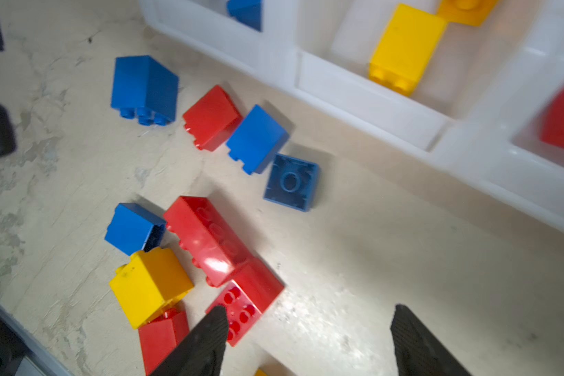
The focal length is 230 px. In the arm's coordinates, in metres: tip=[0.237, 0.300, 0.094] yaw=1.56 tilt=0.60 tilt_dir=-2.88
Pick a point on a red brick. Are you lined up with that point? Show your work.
Red brick: at (244, 308)
Going straight down, the gripper lands at: (327, 273)
Offset right in the image: about -0.057 m
Offset up in the image: about -0.020 m
Image right, in the arm's axes = (cos(yaw), sin(yaw)) = (cos(1.56), sin(1.56)) = (0.011, 1.000)
Image up, in the arm's axes = (-sin(yaw), cos(yaw)) = (-1.000, 0.011)
Move = offset right * image right + offset up * image up = -0.057 * (0.011, 1.000) + (-0.020) * (-1.000, 0.011) = (0.019, -0.057) m
Target = tip + move = (0.237, 0.300) + (0.019, -0.057) = (0.256, 0.243) m
Length of the move = sqrt(0.019^2 + (-0.057)^2) = 0.060 m
Lined up (within 0.02 m)? 0.060 >= 0.02, so no
